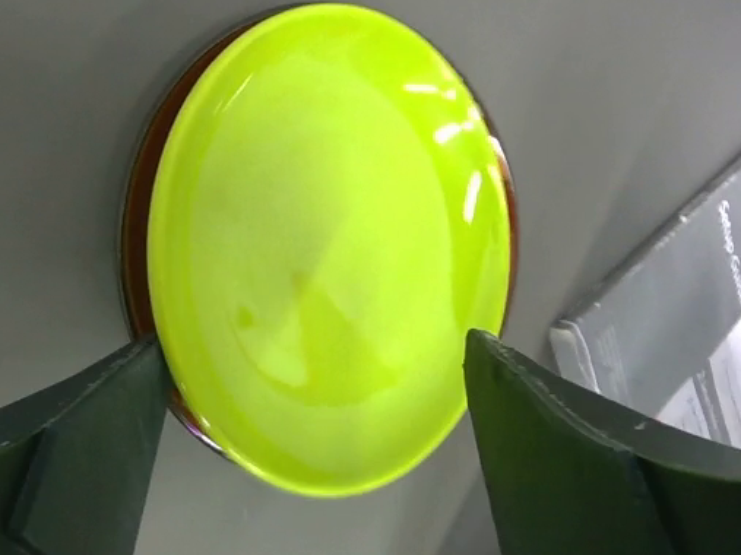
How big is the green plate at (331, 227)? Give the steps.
True size ≈ 15.0 cm
Edges: (329, 5), (329, 495)
Size in pixels = 495 − 5 = 490 px
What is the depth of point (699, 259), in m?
0.328
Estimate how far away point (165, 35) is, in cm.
17.6
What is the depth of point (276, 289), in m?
0.184
